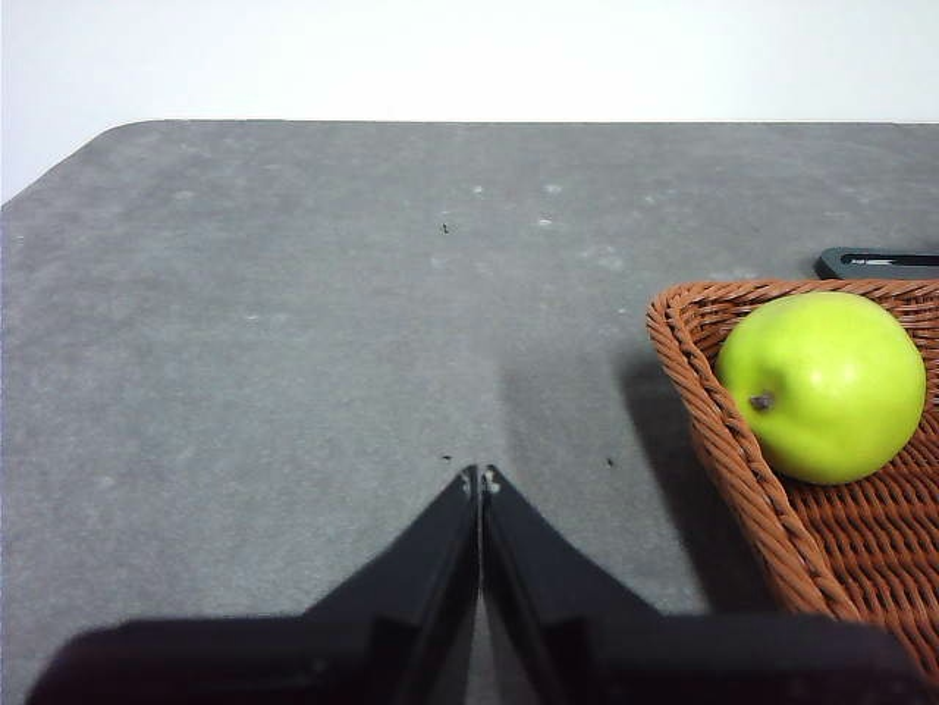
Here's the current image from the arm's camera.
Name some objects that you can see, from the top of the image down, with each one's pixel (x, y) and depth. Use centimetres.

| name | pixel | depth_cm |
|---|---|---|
| black plastic object | [834, 263] | 45.4 |
| green apple | [831, 387] | 23.1 |
| brown wicker basket | [867, 550] | 24.3 |

